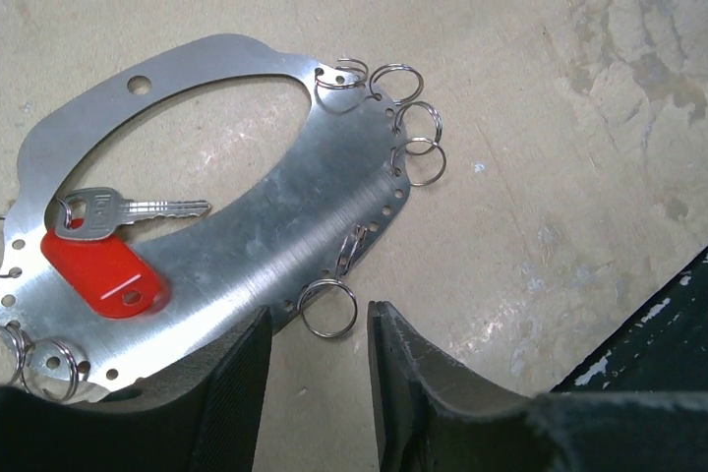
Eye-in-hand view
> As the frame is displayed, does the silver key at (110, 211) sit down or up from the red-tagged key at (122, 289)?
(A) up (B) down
A
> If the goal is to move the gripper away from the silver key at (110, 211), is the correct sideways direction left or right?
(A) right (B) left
A
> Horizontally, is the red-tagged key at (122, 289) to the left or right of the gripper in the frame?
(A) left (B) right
A
